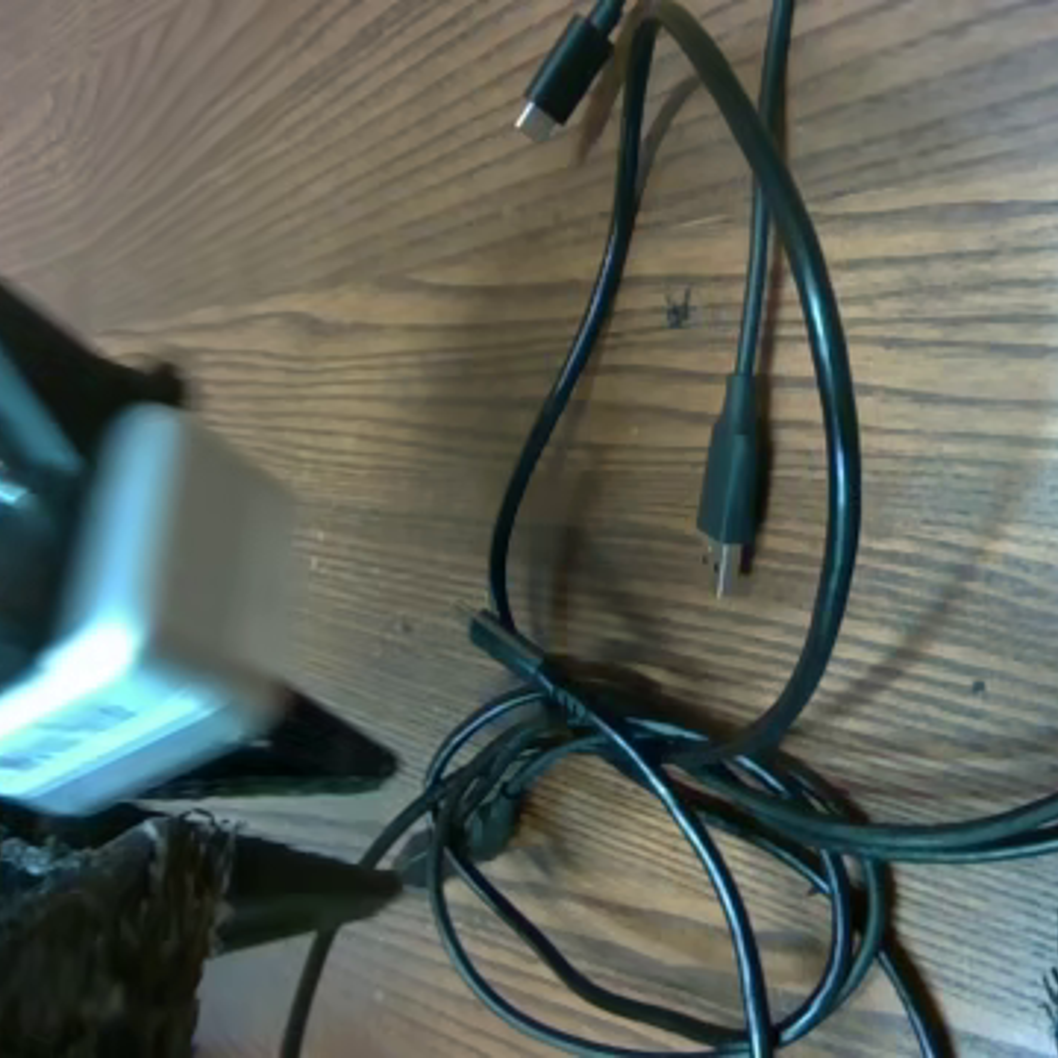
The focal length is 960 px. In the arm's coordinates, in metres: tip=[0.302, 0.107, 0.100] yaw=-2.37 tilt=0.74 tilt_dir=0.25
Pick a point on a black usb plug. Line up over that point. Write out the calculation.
Black usb plug: at (730, 486)
Spot straight below the gripper: (1016, 670)
Offset right in the picture ≈ -0.063 m
Offset up in the picture ≈ 0.033 m
Picture right, in the arm's axes = (cos(yaw), sin(yaw)) = (cos(-2.37), sin(-2.37)) = (-0.717, -0.697)
Picture up, in the arm's axes = (-sin(yaw), cos(yaw)) = (0.697, -0.717)
Move = offset right × picture right + offset up × picture up = -0.063 × (-0.717, -0.697) + 0.033 × (0.697, -0.717) = (0.068, 0.020) m
Goal = tip + move = (0.302, 0.107) + (0.068, 0.020) = (0.370, 0.127) m
Length of the move = √(0.068² + 0.020²) = 0.071 m
Lined up to begin with (within 0.02 m)? 0.071 ≥ 0.02, so no
